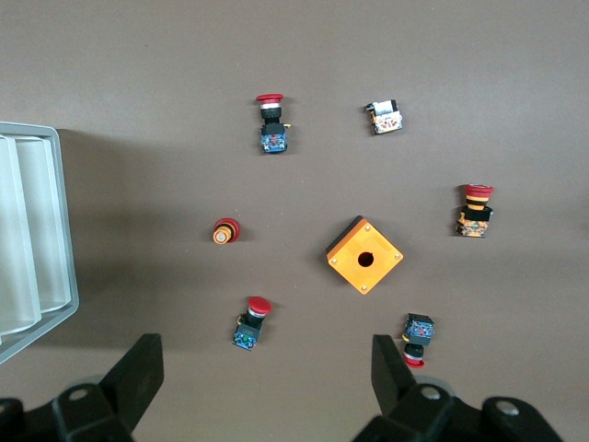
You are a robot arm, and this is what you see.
What depth does the camera see the spot at pixel <51, 355> at in centimetres? Round it. Reply in plain English. -> 59 centimeters or so.
distance from camera to the orange cube seen at <364, 255> in centimetres? Round it. Reply in plain English. -> About 49 centimeters from the camera.
I'm trying to tell which is farther from the camera, the spot at pixel <267, 121> or the spot at pixel <368, 368>. Reply in plain English. -> That would be the spot at pixel <368, 368>.
ok so the spot at pixel <497, 391> and the spot at pixel <448, 410>, which one is further away from the camera in this shot
Reply in plain English. -> The spot at pixel <497, 391>, by depth.
Is the spot at pixel <566, 226> less than 37 centimeters away from where the picture was taken? -> Nope.
